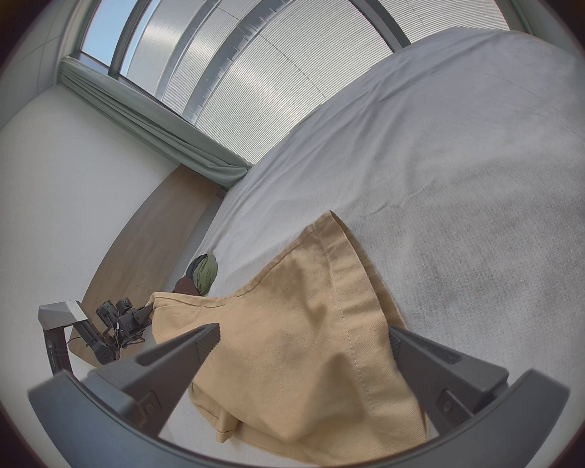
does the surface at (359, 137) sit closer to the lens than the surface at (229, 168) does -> yes
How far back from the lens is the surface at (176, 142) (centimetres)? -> approximately 100.9 centimeters
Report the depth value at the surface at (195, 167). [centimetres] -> approximately 114.0 centimeters
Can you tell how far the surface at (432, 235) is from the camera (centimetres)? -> approximately 10.4 centimeters
